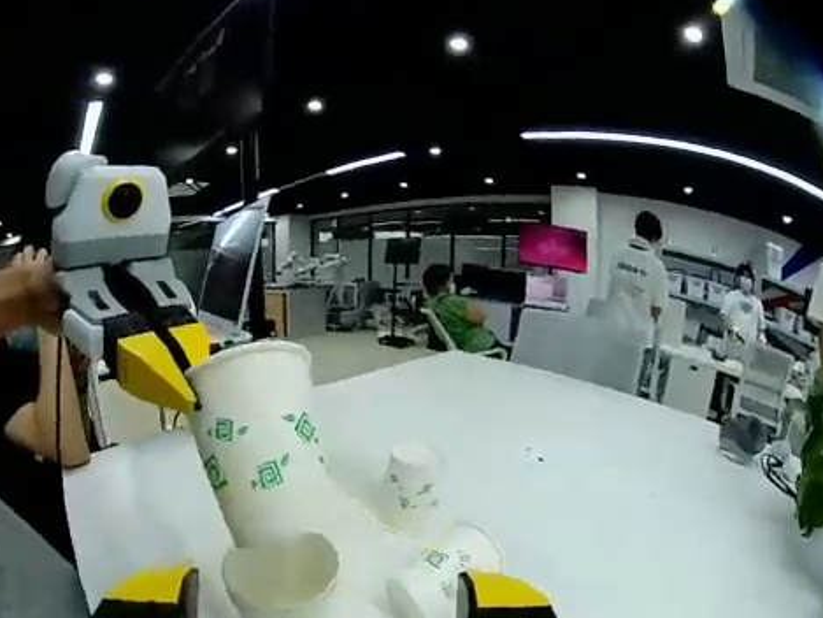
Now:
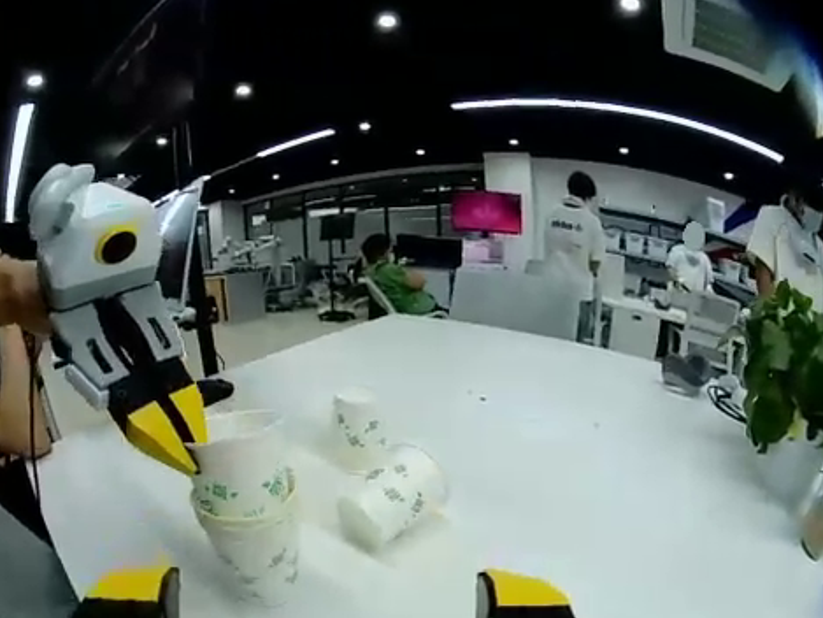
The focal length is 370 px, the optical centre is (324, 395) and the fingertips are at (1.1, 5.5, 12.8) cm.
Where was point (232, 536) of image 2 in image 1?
[265, 600]
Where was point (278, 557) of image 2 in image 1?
out of view
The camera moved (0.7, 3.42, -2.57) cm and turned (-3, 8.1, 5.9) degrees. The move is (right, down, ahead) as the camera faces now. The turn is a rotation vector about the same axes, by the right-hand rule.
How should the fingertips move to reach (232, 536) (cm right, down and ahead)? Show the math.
In image 1: (265, 600)
Lens distortion: too large to triangulate
Estimated depth ≈ 21.2 cm
Right of the camera ≈ -5.7 cm
Down from the camera ≈ 8.7 cm
From the fingertips = (right, down, depth) − fingertips = (-5.7, 8.7, 21.2) − (1.1, 5.5, 12.8) = (-6.8, 3.2, 8.4) cm
Is that point where the fingertips would close? no
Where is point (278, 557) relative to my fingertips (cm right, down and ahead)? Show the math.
In image 1: out of view, so can't triangulate
Estimated depth ≈ 22.8 cm
Right of the camera ≈ -3.1 cm
Down from the camera ≈ 10.8 cm
From the fingertips = (right, down, depth) − fingertips = (-3.1, 10.8, 22.8) − (1.1, 5.5, 12.8) = (-4.2, 5.3, 10.0) cm
Is that point where the fingertips would close? no
